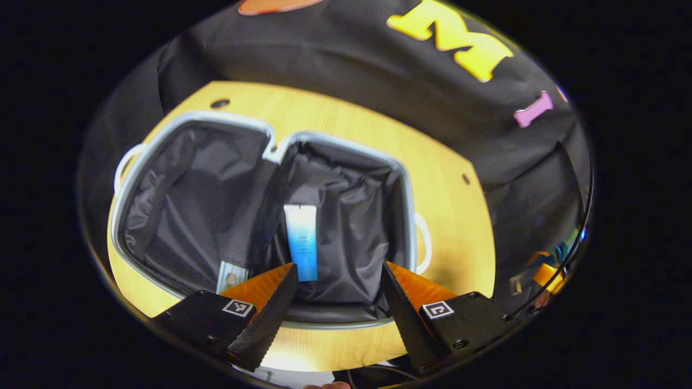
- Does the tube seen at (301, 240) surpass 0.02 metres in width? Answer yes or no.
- Yes
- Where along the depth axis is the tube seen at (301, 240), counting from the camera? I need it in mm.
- 216 millimetres
